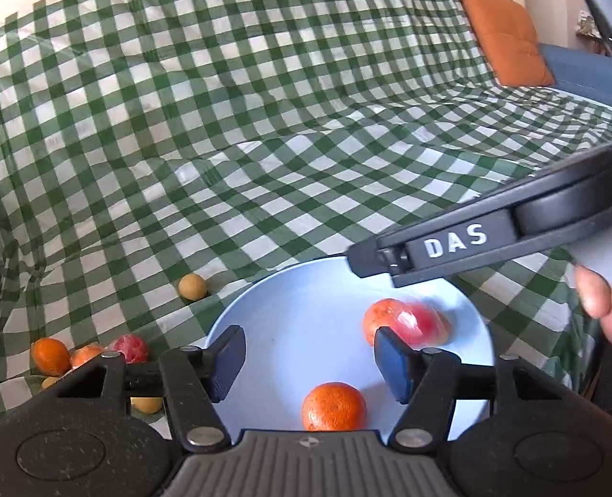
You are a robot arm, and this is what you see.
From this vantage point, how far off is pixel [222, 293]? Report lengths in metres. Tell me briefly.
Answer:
Its depth is about 0.320 meters.
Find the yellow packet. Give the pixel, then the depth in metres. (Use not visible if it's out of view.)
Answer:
not visible
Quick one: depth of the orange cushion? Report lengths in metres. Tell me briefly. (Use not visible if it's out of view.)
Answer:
Depth: 0.904 meters.
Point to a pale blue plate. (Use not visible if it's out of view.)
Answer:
[293, 307]
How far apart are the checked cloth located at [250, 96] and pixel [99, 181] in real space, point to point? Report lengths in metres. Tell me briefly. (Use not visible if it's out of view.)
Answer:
Straight line: 0.311 meters.
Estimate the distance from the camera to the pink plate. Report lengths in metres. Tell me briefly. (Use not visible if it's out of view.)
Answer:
not visible
